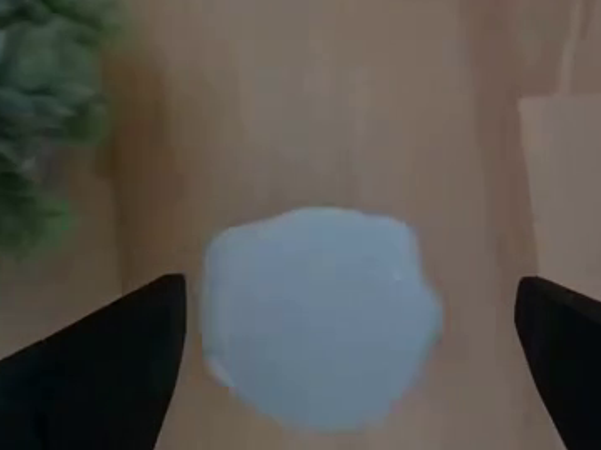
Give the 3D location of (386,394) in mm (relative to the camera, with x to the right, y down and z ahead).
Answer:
(16, 31, 99)

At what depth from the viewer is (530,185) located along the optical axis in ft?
0.592

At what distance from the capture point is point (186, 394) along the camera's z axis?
17.8cm

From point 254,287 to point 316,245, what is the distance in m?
0.014

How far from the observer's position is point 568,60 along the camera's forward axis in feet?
0.597

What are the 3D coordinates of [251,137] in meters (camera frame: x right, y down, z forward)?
(-0.016, -0.029, 0.181)

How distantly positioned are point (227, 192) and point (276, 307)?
8.7 centimetres

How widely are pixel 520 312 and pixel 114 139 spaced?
0.137 m

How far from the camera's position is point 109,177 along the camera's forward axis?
0.591 ft

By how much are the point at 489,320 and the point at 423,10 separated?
0.108 meters

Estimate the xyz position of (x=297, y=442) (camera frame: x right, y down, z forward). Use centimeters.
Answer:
(-0.1, 7.1, 17.7)

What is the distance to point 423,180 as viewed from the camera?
18.0cm

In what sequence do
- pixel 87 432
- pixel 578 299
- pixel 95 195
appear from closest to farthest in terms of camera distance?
pixel 87 432 → pixel 578 299 → pixel 95 195

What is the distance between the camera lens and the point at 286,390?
99 mm

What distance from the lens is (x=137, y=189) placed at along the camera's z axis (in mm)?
180

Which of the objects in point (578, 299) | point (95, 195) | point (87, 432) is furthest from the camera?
point (95, 195)

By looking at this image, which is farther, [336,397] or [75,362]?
[336,397]

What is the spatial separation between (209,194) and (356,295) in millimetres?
94

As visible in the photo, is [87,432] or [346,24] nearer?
[87,432]

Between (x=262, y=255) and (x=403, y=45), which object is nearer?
(x=262, y=255)

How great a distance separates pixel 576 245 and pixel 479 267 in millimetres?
34

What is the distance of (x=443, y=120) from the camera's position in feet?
0.594

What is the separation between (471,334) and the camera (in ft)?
0.586
